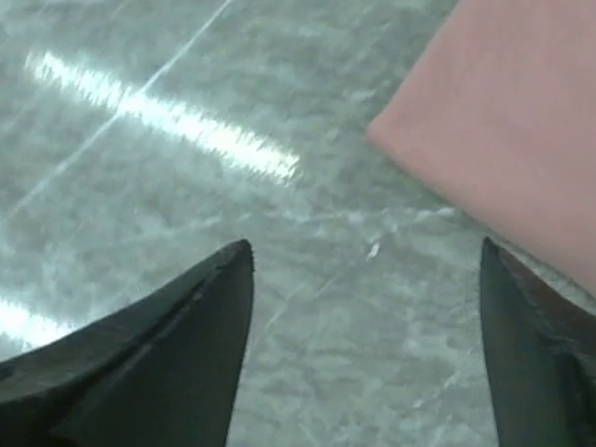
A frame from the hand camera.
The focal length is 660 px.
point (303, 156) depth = 14.0 in
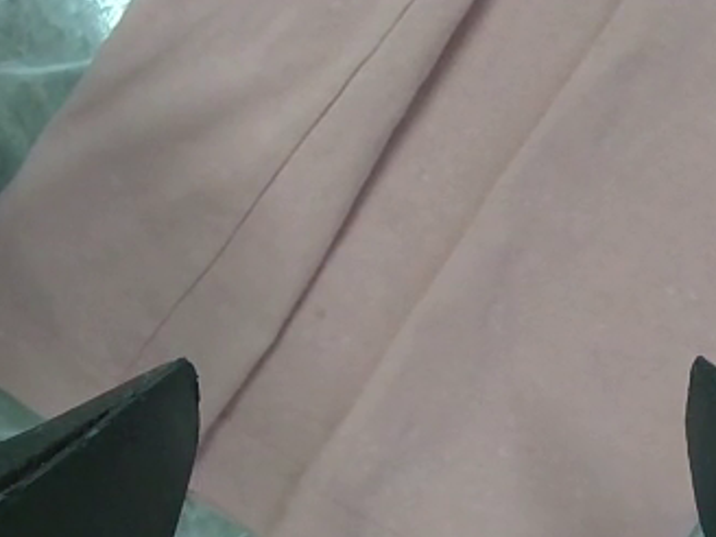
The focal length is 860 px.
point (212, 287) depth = 11.8 in
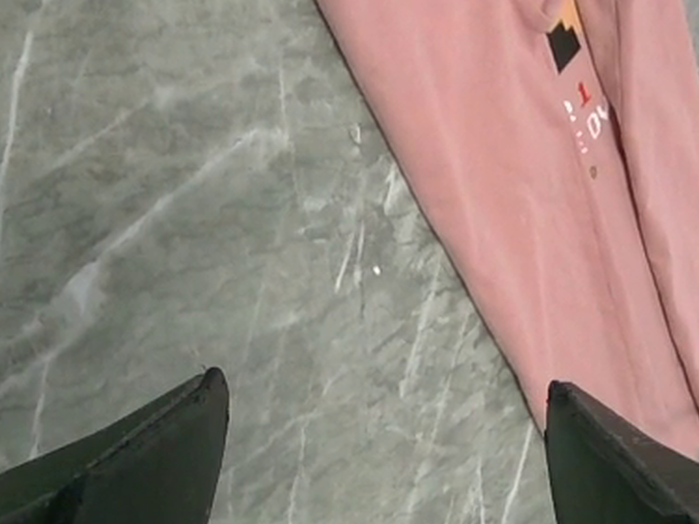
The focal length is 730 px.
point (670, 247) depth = 18.2 in
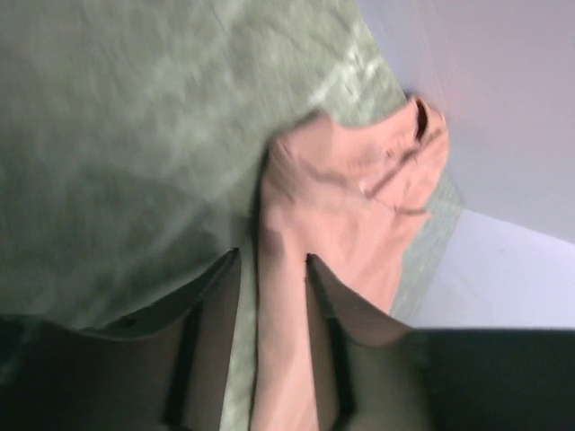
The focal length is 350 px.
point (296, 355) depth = 7.5 in
